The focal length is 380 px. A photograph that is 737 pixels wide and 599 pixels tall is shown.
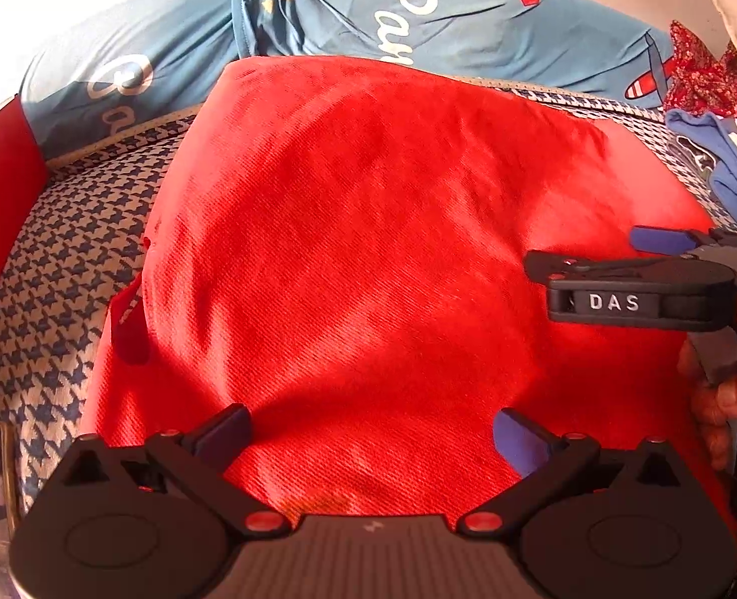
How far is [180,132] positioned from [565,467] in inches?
15.85

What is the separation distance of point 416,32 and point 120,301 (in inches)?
15.67

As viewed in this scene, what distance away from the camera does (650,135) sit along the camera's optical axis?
37.0cm

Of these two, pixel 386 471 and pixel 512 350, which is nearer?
pixel 386 471

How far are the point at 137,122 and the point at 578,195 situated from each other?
1.436 feet

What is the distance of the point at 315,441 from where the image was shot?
0.14 metres

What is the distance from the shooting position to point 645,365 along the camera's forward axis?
0.17m

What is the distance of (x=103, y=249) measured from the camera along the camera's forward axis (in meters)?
0.22

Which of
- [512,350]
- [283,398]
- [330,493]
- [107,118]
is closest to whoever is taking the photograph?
[330,493]

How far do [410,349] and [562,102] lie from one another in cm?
43.2

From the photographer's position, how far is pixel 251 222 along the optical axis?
0.586ft

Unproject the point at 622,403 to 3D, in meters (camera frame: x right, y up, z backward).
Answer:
(0.133, -0.052, -0.157)

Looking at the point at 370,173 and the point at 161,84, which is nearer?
the point at 370,173

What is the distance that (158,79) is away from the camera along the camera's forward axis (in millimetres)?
304

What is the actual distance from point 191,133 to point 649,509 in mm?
257

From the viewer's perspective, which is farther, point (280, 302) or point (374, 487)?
point (280, 302)

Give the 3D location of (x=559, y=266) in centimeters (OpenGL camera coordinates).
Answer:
(9.7, 1.8, -17.3)

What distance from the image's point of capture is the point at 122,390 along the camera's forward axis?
0.14m

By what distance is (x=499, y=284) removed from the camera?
0.662ft

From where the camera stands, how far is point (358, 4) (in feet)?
1.03

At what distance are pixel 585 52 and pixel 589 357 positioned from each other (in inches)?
18.95

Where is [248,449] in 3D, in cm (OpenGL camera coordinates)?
(-5.0, -6.1, -14.0)

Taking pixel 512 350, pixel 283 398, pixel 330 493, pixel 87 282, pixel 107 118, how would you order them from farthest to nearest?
pixel 107 118 → pixel 87 282 → pixel 512 350 → pixel 283 398 → pixel 330 493
